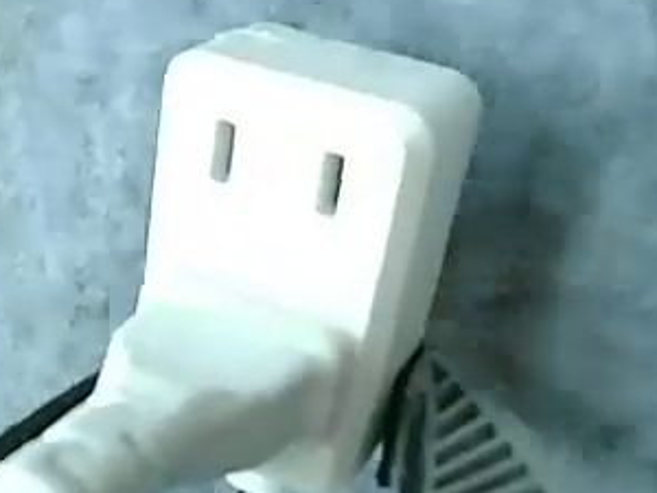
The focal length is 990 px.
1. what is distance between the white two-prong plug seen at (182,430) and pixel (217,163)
3.4 cm
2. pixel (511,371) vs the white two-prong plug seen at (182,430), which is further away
pixel (511,371)
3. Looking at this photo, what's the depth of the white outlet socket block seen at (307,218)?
11.2 cm
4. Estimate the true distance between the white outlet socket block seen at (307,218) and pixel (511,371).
5.3 cm
